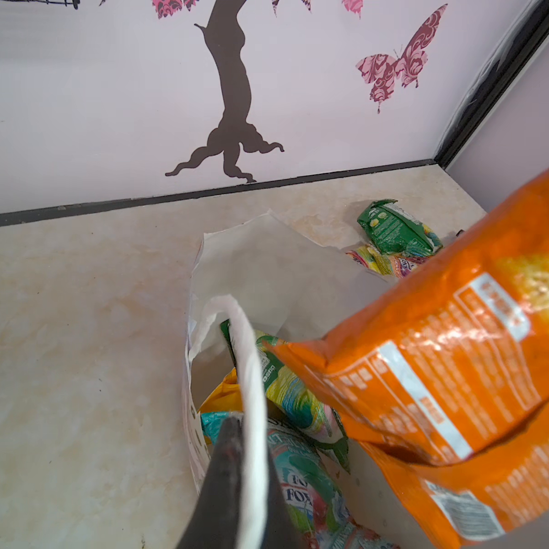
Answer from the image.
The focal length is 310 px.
Vertical fingertip aim correction toward the orange pouch at (435, 372) (wrist cam): up
the orange pouch at (435, 372) left-right offset from the gripper axis: 53 millimetres right
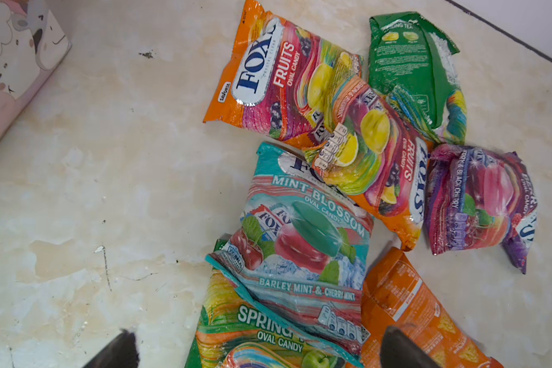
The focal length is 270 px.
Vertical fingertip aim correction toward the green pouch at (412, 73) (wrist cam): up
the green pouch at (412, 73) left-right offset from the gripper axis: 172 millimetres right
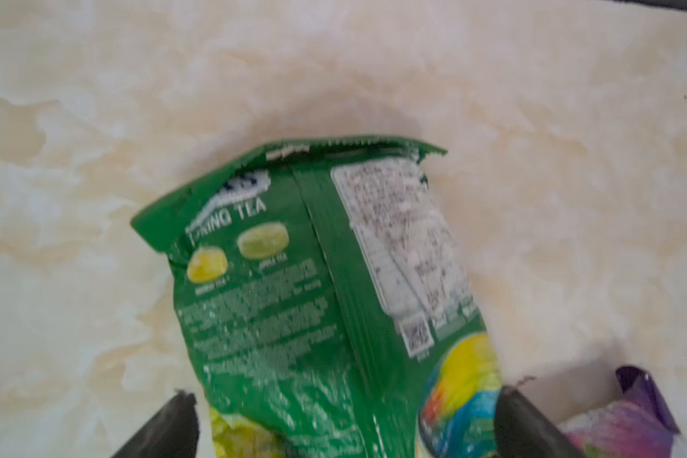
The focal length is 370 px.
the green pouch at (342, 352) left-right offset from the gripper axis: 2 millimetres left
